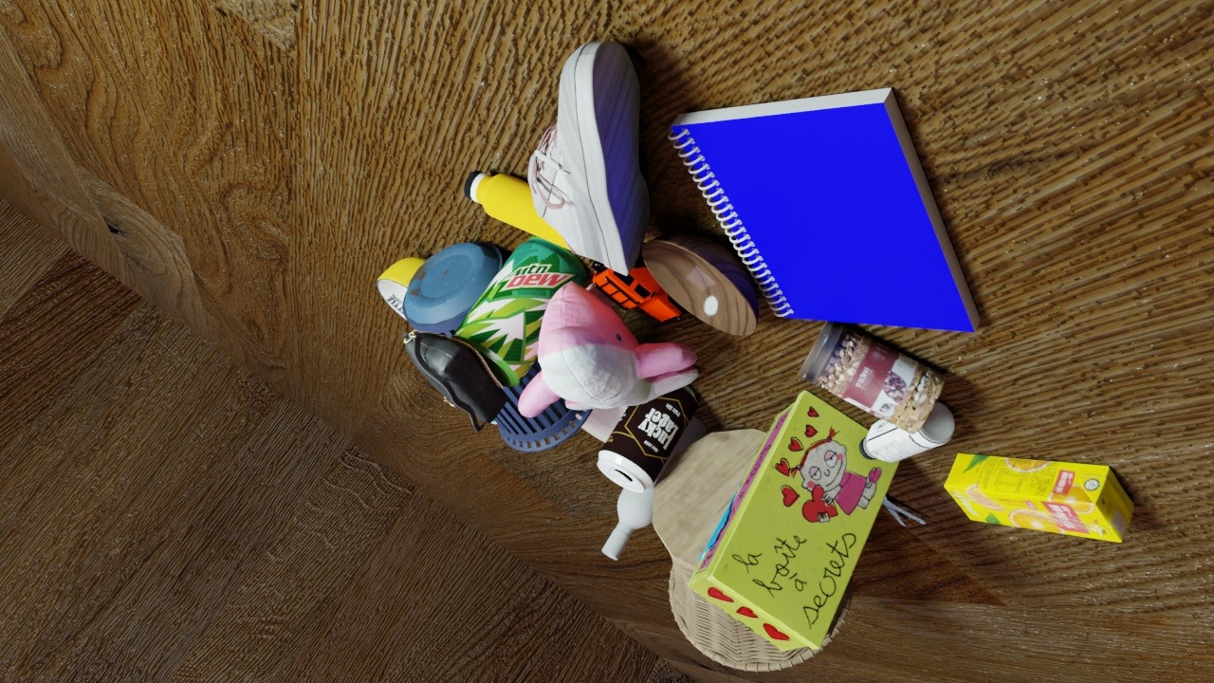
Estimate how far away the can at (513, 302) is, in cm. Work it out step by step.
Opposite edges: (574, 255), (491, 371)
Physical span ≈ 14.6 cm
Span in pixels = √((574 - 491)² + (371 - 255)²) = 143 px
Focal length ≈ 870 px
Distance from the camera = focal length · physical span / span in pixels = 870 · 14.6 / 143 = 88.8 cm
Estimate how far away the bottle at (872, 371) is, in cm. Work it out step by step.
Opposite edges: (813, 344), (933, 408)
Physical span ≈ 11.3 cm
Span in pixels = √((933 - 813)² + (408 - 344)²) = 136 px
Distance from the camera = focal length · physical span / span in pixels = 870 · 11.3 / 136 = 72.3 cm
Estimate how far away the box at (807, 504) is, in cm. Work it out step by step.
Opposite edges: (859, 423), (748, 627)
Physical span ≈ 22.4 cm
Span in pixels = √((859 - 748)² + (627 - 423)²) = 232 px
Distance from the camera = focal length · physical span / span in pixels = 870 · 22.4 / 232 = 84.0 cm
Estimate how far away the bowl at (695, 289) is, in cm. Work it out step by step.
Opposite edges: (647, 242), (754, 331)
Physical span ≈ 12.0 cm
Span in pixels = √((754 - 647)² + (331 - 242)²) = 139 px
Distance from the camera = focal length · physical span / span in pixels = 870 · 12.0 / 139 = 75.1 cm
